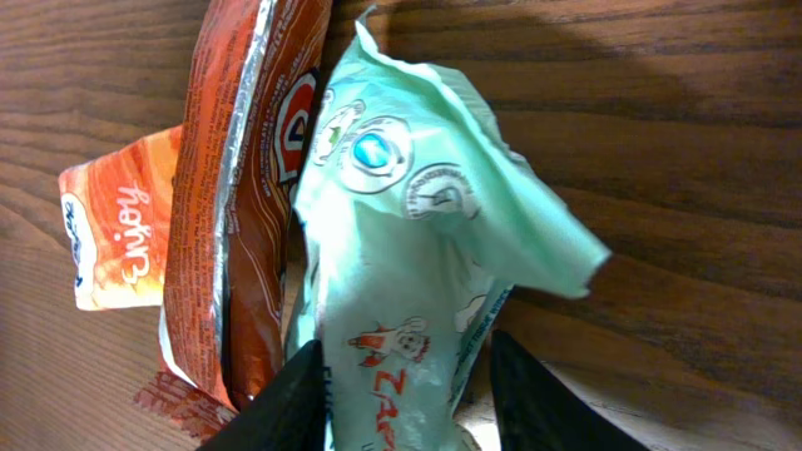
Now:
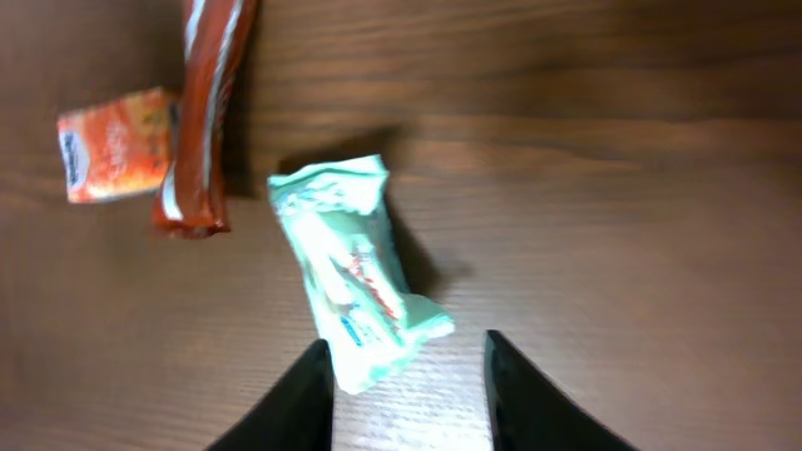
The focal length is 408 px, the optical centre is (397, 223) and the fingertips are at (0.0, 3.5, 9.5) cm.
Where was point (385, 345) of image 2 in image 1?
out of view
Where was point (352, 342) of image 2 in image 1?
out of view
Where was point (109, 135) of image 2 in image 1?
[123, 204]
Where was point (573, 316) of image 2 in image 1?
out of view
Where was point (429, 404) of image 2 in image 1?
out of view
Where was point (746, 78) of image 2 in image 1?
out of view
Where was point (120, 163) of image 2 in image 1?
[140, 255]
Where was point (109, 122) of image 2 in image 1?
[123, 179]
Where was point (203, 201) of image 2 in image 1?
[216, 373]
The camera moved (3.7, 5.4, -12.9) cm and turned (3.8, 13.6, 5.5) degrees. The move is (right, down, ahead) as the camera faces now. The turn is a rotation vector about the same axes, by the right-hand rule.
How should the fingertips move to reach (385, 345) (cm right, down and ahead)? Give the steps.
Same point in image 1: out of view, so can't triangulate
Depth ~ 18.4 cm
Right of the camera = (x - centre x) * depth / focal length = (385 - 397) * 18.4 / 408 = -0.5 cm
Down from the camera = (y - centre y) * depth / focal length = (345 - 223) * 18.4 / 408 = 5.5 cm
Offset = (right, down, depth) - fingertips = (-0.5, 5.5, 18.4) - (0.0, 3.5, 9.5) = (-0.5, 2.0, 8.9) cm
Between the fingers? no
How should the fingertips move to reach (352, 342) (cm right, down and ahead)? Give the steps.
Same point in image 1: out of view, so can't triangulate
Depth ~ 18.8 cm
Right of the camera = (x - centre x) * depth / focal length = (352 - 397) * 18.8 / 408 = -2.1 cm
Down from the camera = (y - centre y) * depth / focal length = (342 - 223) * 18.8 / 408 = 5.5 cm
Offset = (right, down, depth) - fingertips = (-2.1, 5.5, 18.8) - (0.0, 3.5, 9.5) = (-2.1, 2.0, 9.3) cm
Between the fingers? no
